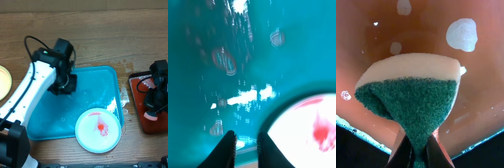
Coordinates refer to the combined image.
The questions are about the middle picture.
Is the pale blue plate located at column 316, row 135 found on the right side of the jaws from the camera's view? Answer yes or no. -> yes
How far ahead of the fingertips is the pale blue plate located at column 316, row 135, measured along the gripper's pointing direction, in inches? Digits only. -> 4.8
